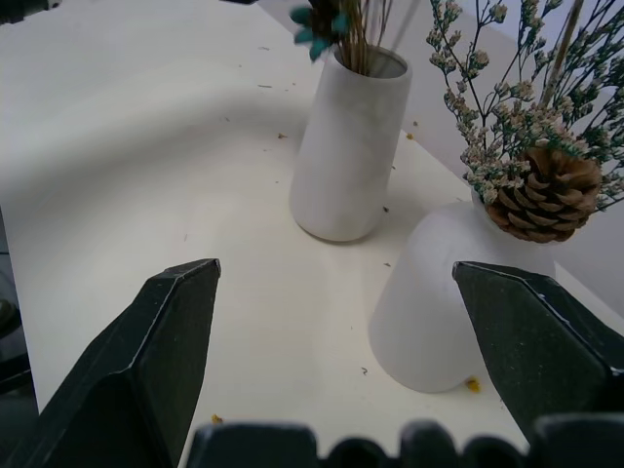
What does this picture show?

It shows a gripper's two dark jaws over a white tabletop with two white vases holding dried plants.

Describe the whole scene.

Two white vases stand on a white tabletop near a pale wall, each holding dried decorative stems, and a brown pine cone sits at the mouth of the nearer one. Small bits of plant debris are scattered over the table. The dark jaws of a gripper reach in from the bottom of the view, with one in front of part of the nearer vase.

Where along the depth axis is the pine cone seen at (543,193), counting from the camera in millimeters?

The depth is 143 millimetres.

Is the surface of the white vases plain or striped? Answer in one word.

Plain

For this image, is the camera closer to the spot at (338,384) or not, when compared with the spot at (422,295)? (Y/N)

N.

